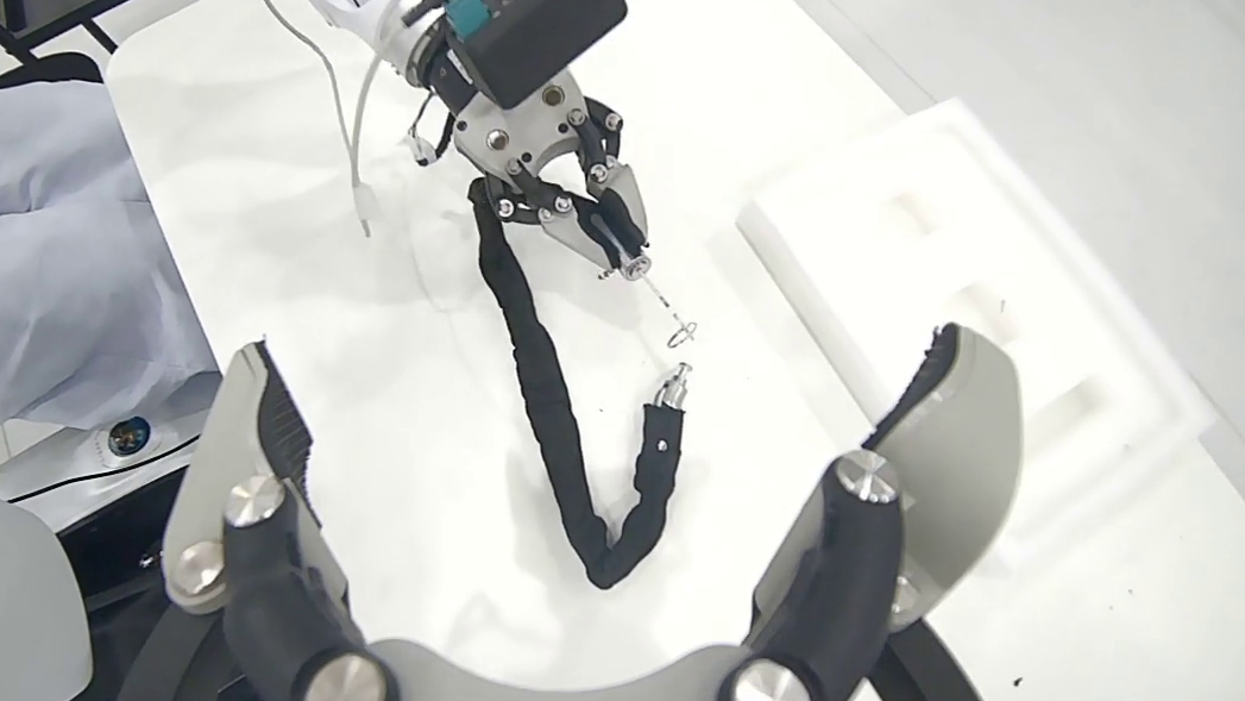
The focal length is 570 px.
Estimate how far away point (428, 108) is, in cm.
50.5
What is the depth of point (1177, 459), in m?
0.384
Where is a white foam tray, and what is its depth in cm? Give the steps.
Position in the image: (917, 227)
Edges: (825, 155), (1120, 500)
Apparent span = √((1120 − 825)² + (500 − 155)²) = 454 px
Actual span ≈ 31.6 cm
Distance = focal length × actual span ÷ apparent span = 570 × 31.6 ÷ 454 = 39.7 cm
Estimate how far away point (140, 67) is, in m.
0.535
